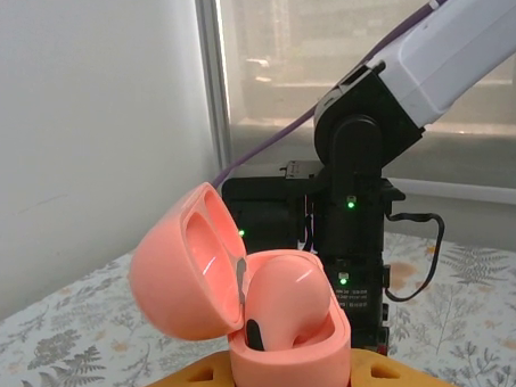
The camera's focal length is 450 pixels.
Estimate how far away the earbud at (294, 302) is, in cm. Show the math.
Actual size ≈ 1.5 cm
Endpoints: (245, 302), (329, 302)
Size in the image = 329 - 245 = 84 px
Depth = focal length × actual size / size in the image = 450 × 1.5 / 84 = 8.0 cm
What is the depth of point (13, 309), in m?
0.671
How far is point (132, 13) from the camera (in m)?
0.781
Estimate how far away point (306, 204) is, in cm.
34.6
